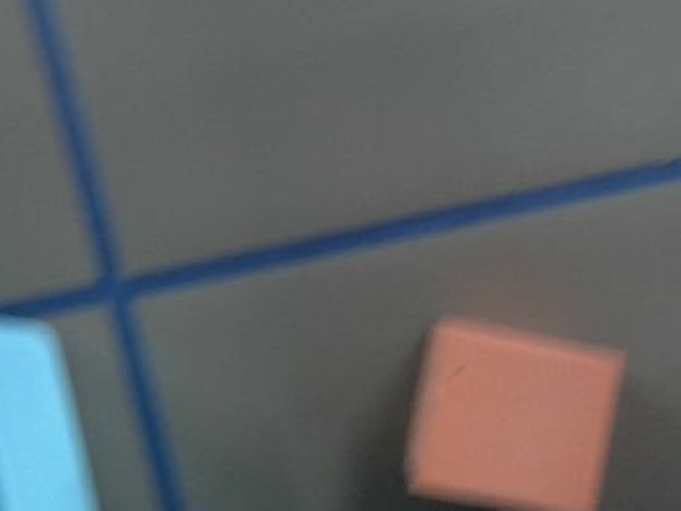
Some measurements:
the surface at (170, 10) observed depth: 37.5 cm
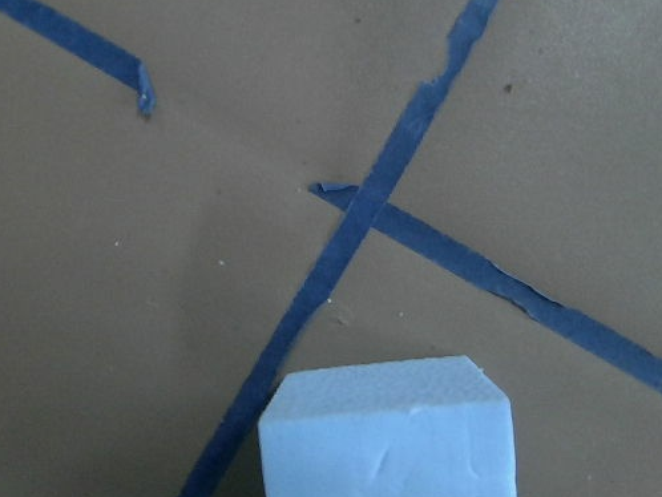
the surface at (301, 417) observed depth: 14.3 cm
